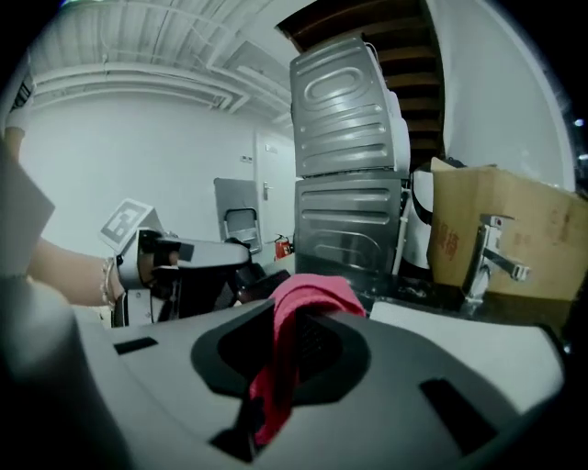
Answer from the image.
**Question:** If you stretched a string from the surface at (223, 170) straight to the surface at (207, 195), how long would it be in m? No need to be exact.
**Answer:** about 0.4 metres

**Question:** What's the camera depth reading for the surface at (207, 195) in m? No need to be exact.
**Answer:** about 1.7 metres

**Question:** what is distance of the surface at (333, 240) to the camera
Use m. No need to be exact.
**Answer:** about 0.6 metres

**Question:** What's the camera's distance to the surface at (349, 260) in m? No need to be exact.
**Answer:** about 0.6 metres

